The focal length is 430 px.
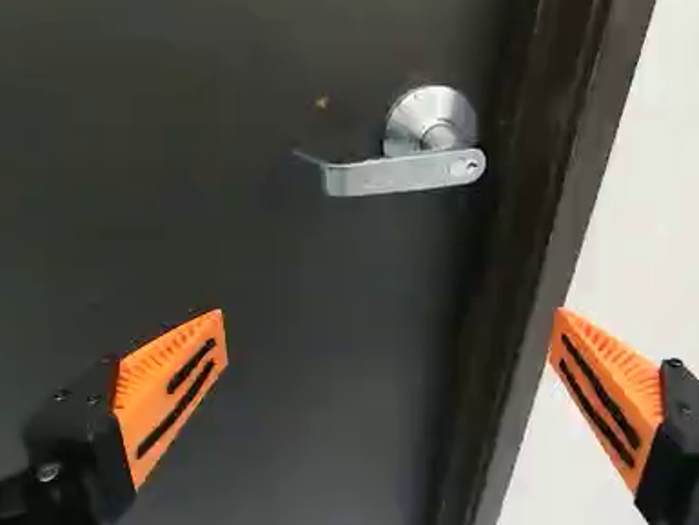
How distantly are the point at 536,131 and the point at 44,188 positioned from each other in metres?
0.35

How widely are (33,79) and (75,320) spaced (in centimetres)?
17.8

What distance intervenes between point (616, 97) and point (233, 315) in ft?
1.14

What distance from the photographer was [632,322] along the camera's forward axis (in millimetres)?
444

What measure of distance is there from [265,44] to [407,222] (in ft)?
0.62

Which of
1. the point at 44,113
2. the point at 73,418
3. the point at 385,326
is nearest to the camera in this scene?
the point at 73,418

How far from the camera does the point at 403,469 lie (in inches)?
22.42

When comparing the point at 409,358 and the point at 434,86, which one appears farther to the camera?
the point at 409,358

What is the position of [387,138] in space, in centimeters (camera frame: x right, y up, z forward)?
(3.0, 10.0, 34.2)

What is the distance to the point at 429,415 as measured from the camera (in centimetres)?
54.2

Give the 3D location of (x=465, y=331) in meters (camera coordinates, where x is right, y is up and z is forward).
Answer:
(0.126, -0.075, 0.472)

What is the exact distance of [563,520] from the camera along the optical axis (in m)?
0.64

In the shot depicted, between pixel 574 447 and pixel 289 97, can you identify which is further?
pixel 574 447

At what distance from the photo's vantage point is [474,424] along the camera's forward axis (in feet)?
1.65

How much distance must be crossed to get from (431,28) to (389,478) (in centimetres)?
51.6

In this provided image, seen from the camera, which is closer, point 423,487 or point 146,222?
point 146,222

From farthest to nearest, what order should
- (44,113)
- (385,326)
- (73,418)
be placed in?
(385,326) → (44,113) → (73,418)

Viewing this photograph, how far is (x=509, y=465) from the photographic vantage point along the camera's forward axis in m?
0.51

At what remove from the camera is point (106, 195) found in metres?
0.31

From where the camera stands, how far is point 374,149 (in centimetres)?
35.0

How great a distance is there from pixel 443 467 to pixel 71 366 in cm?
44.0

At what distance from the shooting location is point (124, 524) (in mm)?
471

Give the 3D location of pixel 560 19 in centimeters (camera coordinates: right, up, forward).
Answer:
(14.7, 17.1, 28.1)
